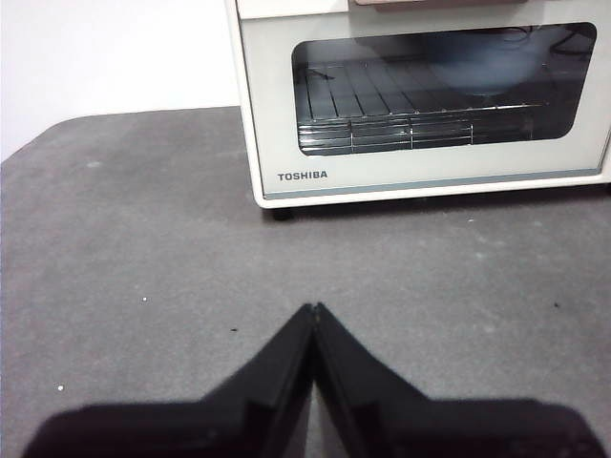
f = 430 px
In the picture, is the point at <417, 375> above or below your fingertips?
below
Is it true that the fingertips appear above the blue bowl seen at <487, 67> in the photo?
no
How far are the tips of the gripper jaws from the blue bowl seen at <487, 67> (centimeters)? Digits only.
27.6
